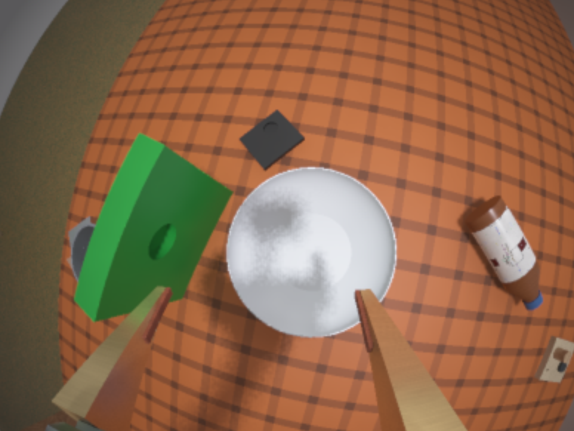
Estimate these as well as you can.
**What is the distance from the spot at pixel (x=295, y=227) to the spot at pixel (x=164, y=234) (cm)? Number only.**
15.4

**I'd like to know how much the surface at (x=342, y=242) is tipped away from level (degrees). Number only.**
2

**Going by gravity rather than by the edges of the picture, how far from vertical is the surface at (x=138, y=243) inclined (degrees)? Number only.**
0

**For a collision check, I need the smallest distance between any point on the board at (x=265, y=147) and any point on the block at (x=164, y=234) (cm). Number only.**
5.0

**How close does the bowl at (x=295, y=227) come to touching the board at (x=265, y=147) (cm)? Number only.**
4.1

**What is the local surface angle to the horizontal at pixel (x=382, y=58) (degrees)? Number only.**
0

